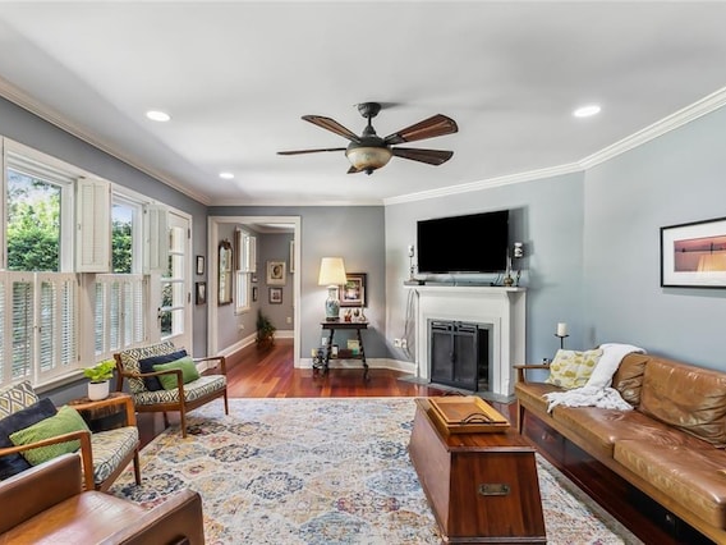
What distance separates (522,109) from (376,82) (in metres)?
1.12

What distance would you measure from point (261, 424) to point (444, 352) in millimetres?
2492

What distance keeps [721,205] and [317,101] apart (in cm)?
276

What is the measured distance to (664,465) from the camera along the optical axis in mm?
1991

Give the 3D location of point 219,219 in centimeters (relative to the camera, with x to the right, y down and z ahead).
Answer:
(-220, -81, 579)

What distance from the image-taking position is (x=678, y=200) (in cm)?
299

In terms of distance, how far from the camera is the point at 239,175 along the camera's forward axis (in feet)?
14.3

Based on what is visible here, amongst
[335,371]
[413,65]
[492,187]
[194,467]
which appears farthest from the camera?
[335,371]

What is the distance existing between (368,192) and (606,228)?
2.78 m

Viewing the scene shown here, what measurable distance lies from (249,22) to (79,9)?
721 millimetres

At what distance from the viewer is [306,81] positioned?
7.49ft

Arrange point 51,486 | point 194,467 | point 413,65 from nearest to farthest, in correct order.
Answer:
point 51,486, point 413,65, point 194,467

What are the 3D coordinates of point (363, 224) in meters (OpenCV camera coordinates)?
(0.00, -0.73, 5.87)

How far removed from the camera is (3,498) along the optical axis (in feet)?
4.65

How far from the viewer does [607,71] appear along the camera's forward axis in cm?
226

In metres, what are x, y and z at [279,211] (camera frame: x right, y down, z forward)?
(-1.28, -0.92, 5.82)

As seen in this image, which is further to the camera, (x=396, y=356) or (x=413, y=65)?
(x=396, y=356)

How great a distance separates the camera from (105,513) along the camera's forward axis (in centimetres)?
154

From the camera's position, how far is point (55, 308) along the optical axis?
110 inches

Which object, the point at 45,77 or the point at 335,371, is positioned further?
the point at 335,371

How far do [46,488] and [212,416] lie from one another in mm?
2173

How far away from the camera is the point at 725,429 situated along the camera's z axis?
7.45 ft

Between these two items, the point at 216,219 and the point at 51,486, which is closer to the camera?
the point at 51,486
